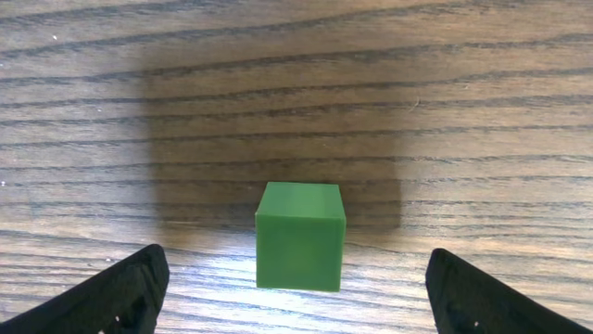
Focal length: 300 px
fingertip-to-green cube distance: 2.1 cm.
